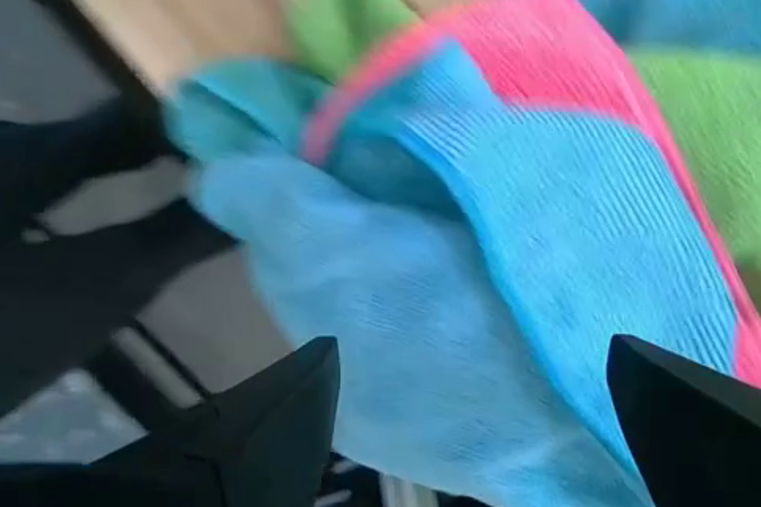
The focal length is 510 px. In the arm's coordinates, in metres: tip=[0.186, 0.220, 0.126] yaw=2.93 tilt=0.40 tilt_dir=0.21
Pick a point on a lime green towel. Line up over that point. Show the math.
Lime green towel: at (344, 18)
Where the gripper would land: (517, 280)
Error right in the image ≈ -0.094 m
Error up in the image ≈ 0.057 m
Image right, in the arm's axes = (cos(yaw), sin(yaw)) = (cos(2.93), sin(2.93)) = (-0.978, 0.210)
Image up, in the arm's axes = (-sin(yaw), cos(yaw)) = (-0.210, -0.978)
Move = error right · image right + error up · image up = -0.094 · (-0.978, 0.210) + 0.057 · (-0.210, -0.978) = (0.080, -0.075) m
Target = tip + move = (0.186, 0.220) + (0.080, -0.075) = (0.266, 0.145) m
Length of the move = √(0.080² + (-0.075)²) = 0.110 m
Lined up already (within 0.02 m)? 0.110 ≥ 0.02, so no
